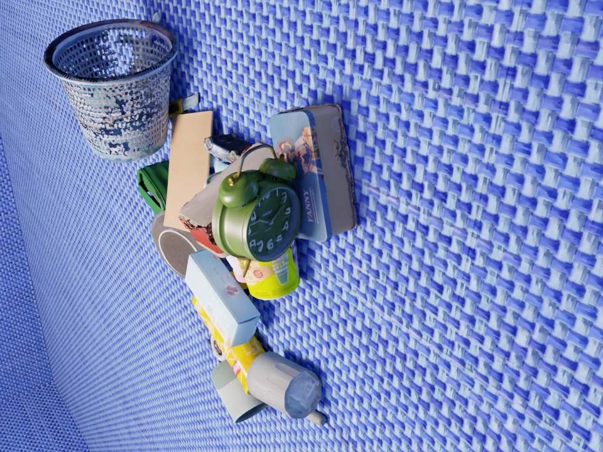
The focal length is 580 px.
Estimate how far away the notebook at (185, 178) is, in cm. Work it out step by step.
Edge pixels: (194, 112), (183, 230)
True size across the view: about 21.2 cm
Apparent size = sqrt((194 - 183)^2 + (230 - 112)^2) = 119 px
Distance = focal length * true size / apparent size = 580 * 21.2 / 119 = 103.3 cm
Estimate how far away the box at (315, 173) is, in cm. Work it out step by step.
Edge pixels: (299, 107), (325, 241)
True size across the view: about 17.7 cm
Apparent size = sqrt((325 - 299)^2 + (241 - 107)^2) = 136 px
Distance = focal length * true size / apparent size = 580 * 17.7 / 136 = 75.5 cm
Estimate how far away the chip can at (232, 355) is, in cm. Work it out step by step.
Edge pixels: (192, 298), (250, 393)
True size across the view: about 20.7 cm
Apparent size = sqrt((250 - 192)^2 + (393 - 298)^2) = 111 px
Distance = focal length * true size / apparent size = 580 * 20.7 / 111 = 108.2 cm
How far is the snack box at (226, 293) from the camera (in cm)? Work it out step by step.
Edge pixels: (193, 252), (249, 340)
True size across the view: about 18.6 cm
Apparent size = sqrt((249 - 193)^2 + (340 - 252)^2) = 104 px
Distance = focal length * true size / apparent size = 580 * 18.6 / 104 = 103.7 cm
